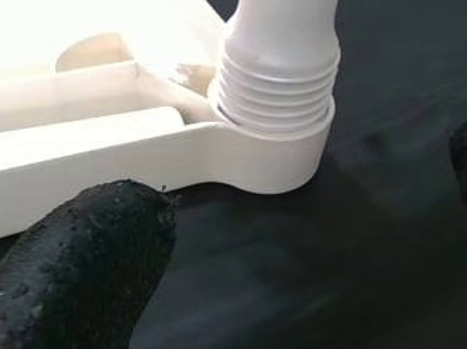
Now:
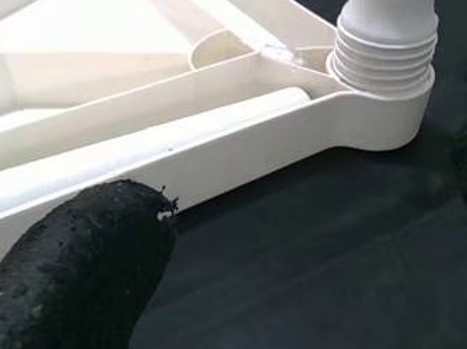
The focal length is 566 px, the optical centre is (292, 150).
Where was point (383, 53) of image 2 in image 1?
[267, 85]
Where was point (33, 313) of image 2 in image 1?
on the gripper
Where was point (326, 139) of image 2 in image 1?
[199, 172]
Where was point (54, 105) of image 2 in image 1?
out of view
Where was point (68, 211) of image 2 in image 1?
on the gripper
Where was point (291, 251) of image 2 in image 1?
hidden
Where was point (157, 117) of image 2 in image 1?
[3, 123]
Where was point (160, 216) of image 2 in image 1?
on the gripper
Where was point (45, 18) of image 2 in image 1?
out of view
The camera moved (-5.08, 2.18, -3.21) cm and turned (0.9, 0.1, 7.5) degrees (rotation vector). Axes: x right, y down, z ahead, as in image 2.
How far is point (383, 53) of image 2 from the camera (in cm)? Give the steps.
Match in image 1: (267, 85)
Lens distortion: small
Corrected for the turn = (267, 85) rotated by (-0.9, -0.1, -7.5) degrees = (258, 98)
Disparity in x = 258 − 383 = -125 px
Pixels from centre = 258 − 292 = -34 px
Depth = (focal length × move right − pixels from centre × move ahead) ÷ disparity = (566 × (-5.08) − (-34) × (-3.21)) ÷ (-125) = (-2875.28 − 109.14) ÷ (-125) = -2984.42 ÷ (-125) = 23.9 cm
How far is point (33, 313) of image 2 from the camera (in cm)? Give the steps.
Match in image 1: it moves with the camera, so can't triangulate
Depth by eye ≈ 6.1 cm
